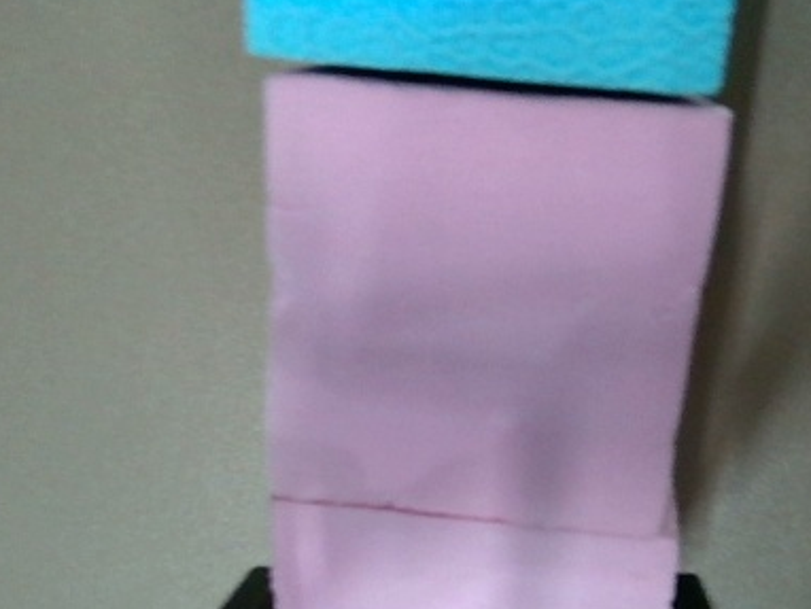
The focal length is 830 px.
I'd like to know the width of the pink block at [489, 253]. 58 millimetres.
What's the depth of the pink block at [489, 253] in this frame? 111 millimetres.
